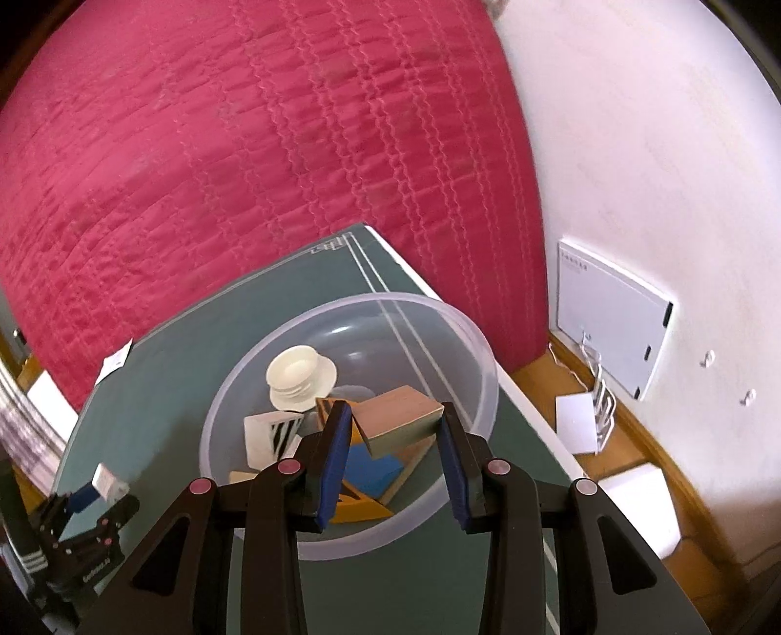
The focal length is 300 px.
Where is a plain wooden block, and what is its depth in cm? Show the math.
Pixel: (398, 418)
Edge pixels: (358, 432), (442, 406)
Span in the image = √((442 − 358)² + (432 − 406)²) = 88 px
Actual span ≈ 3.2 cm
Distance from the camera = focal length × actual span / span in the image = 300 × 3.2 / 88 = 10.9 cm
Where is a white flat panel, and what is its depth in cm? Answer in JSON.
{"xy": [615, 318], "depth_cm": 62.5}
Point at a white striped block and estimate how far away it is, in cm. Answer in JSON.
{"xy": [271, 433], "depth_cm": 18.9}
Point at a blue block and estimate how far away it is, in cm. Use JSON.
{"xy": [374, 472], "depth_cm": 14.6}
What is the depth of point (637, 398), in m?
0.61
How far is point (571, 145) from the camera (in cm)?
51.9
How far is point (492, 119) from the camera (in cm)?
57.1
